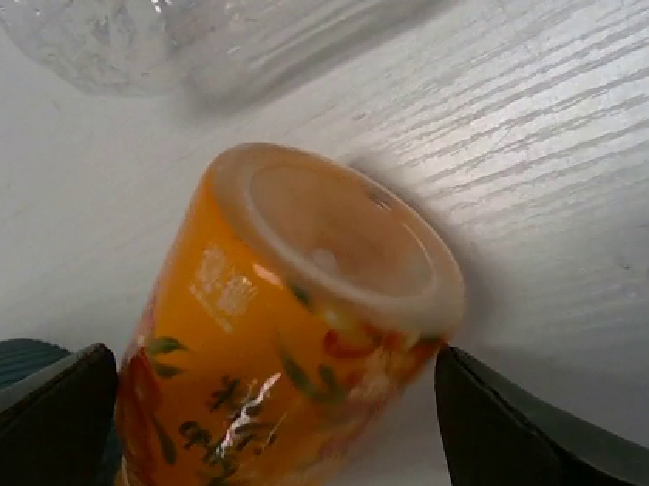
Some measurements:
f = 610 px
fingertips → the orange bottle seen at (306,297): 4 centimeters
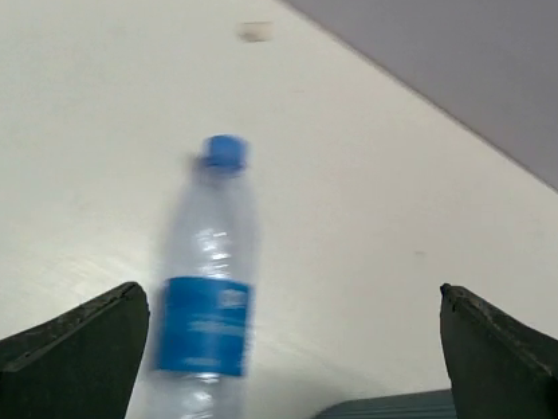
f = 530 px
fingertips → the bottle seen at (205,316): 21 centimeters
